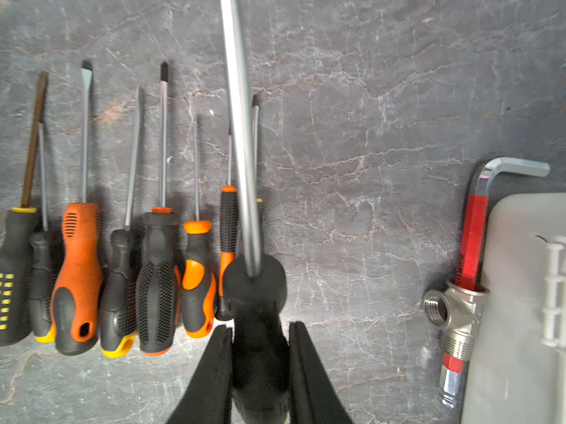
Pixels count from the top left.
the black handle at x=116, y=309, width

0.022 m

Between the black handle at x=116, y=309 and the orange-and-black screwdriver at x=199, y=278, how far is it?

0.061 m

